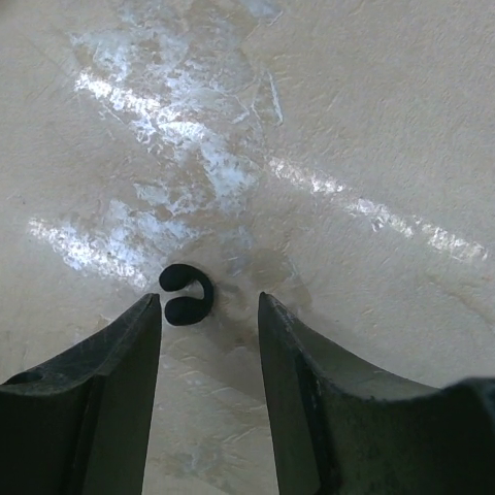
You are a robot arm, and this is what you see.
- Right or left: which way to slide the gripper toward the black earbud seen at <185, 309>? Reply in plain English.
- The black earbud seen at <185, 309> lies to the gripper's left.
